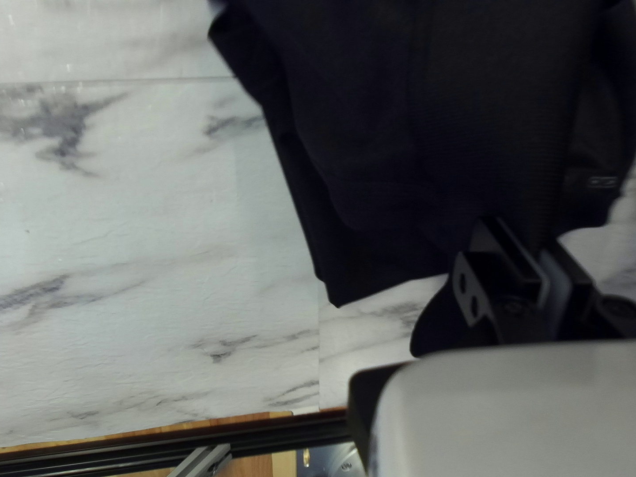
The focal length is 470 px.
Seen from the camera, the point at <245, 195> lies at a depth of 30 cm.
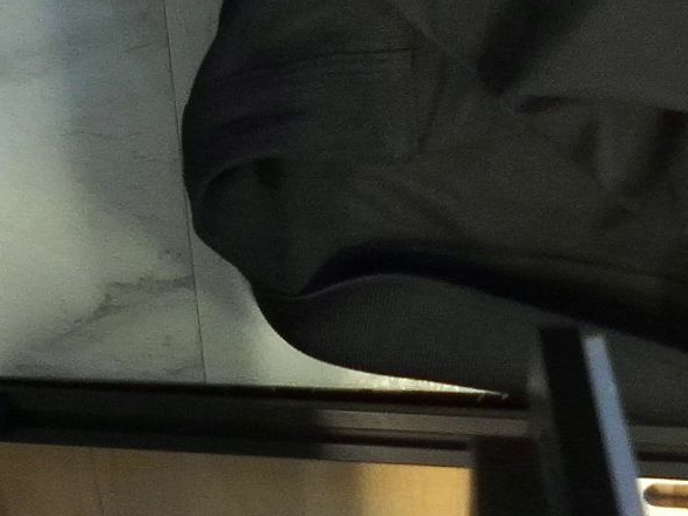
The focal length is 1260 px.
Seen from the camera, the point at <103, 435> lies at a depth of 46 cm.
